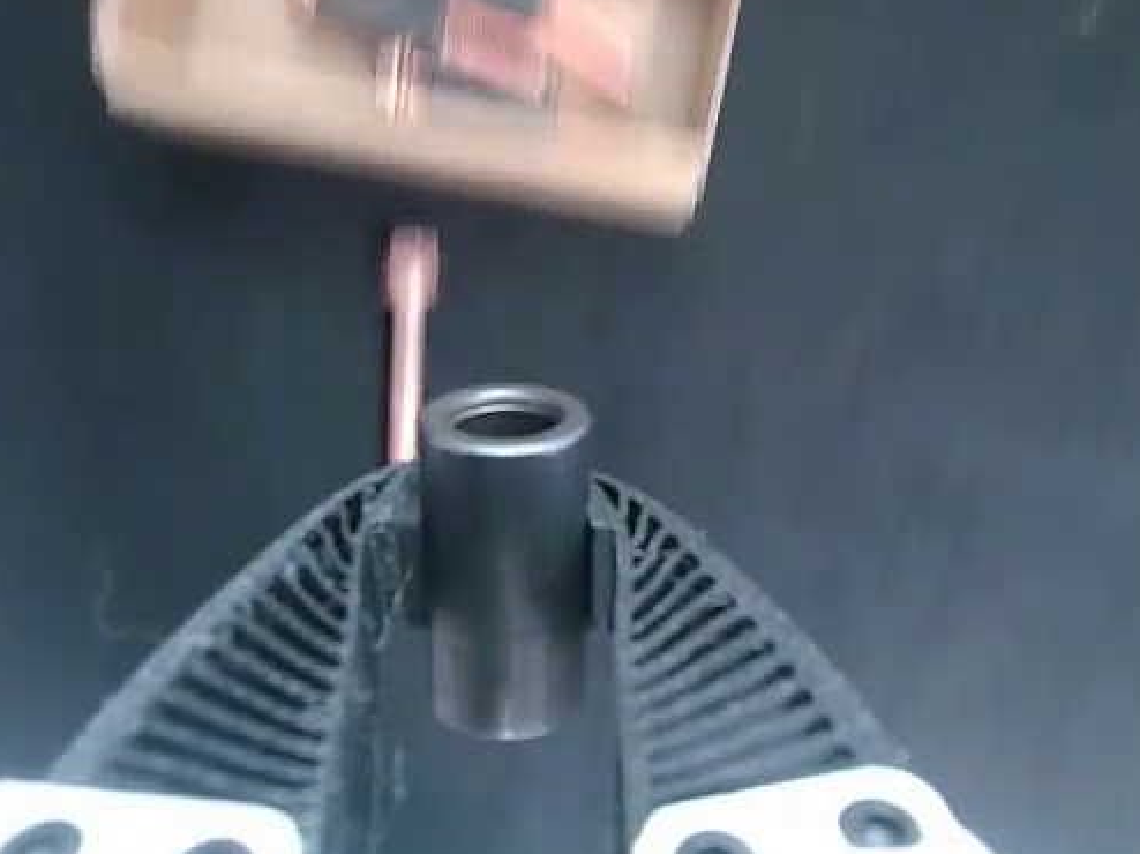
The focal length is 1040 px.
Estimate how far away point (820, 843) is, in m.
0.075
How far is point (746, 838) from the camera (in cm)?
7.6
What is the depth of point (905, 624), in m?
0.302
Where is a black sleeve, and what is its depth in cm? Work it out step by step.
Location: (501, 592)
Edge pixels: (505, 384), (505, 739)
Size in the image = 739 − 384 = 355 px
Physical size ≈ 4.2 cm
Distance = focal length × physical size ÷ size in the image = 1040 × 4.2 ÷ 355 = 12.3 cm
